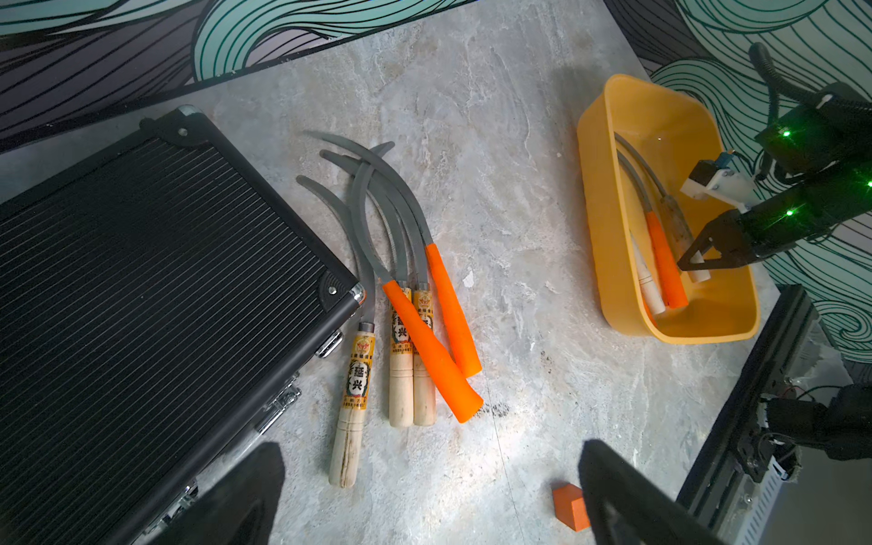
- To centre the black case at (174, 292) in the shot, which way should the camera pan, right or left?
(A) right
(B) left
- (B) left
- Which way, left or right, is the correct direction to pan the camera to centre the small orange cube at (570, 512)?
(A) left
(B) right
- (B) right
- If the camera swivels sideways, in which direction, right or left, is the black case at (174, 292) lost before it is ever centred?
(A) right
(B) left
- (A) right
